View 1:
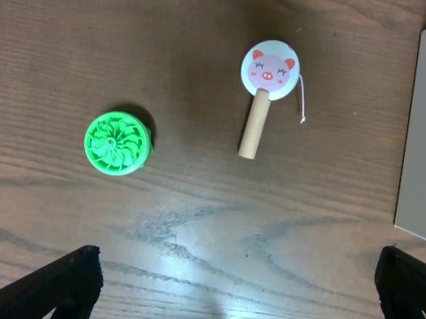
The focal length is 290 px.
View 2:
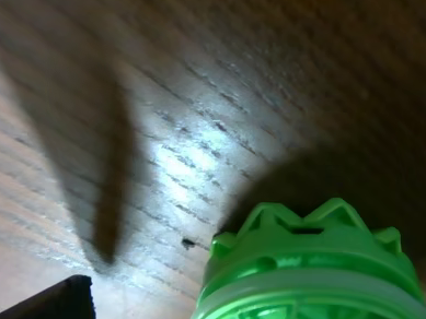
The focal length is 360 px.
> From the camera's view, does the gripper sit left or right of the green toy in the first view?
Right.
